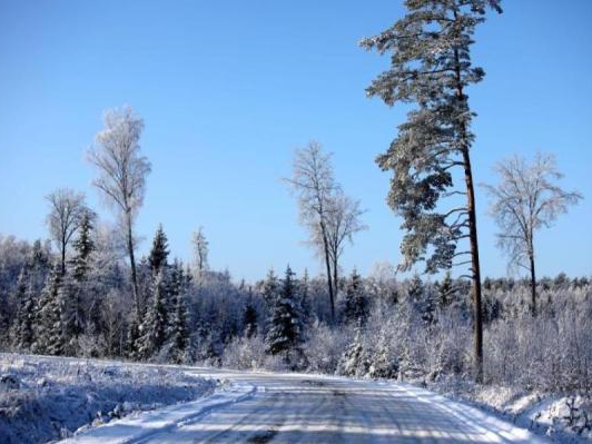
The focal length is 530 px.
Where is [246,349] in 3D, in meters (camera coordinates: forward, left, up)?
(32.34, 3.03, -7.85)

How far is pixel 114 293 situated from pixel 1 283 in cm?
3312

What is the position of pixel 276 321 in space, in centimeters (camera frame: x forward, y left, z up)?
(3475, 127, -653)

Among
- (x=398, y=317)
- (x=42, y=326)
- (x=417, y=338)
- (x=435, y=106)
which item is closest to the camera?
(x=435, y=106)

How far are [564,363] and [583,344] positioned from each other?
2.04 feet

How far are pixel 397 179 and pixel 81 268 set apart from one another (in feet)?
129

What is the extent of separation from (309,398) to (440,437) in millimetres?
5324

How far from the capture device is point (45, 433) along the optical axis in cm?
787

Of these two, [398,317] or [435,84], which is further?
[398,317]

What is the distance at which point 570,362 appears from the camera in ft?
37.3

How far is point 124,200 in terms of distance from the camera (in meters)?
34.9

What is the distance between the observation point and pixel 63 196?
2096 inches

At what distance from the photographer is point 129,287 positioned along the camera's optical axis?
65.5 meters

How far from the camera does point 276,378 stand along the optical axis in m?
20.0

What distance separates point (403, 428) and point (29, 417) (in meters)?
5.80

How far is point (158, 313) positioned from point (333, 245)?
1510 centimetres

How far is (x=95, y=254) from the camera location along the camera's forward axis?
4958 centimetres

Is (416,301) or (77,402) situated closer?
(77,402)

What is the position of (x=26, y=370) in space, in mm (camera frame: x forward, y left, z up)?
(12123, 6152, -3377)

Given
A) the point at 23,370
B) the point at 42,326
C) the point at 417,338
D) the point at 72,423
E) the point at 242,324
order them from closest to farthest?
the point at 72,423 < the point at 23,370 < the point at 417,338 < the point at 42,326 < the point at 242,324

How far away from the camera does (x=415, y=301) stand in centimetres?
5479

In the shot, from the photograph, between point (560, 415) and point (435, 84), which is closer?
point (560, 415)

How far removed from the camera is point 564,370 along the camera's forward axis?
11.3 m
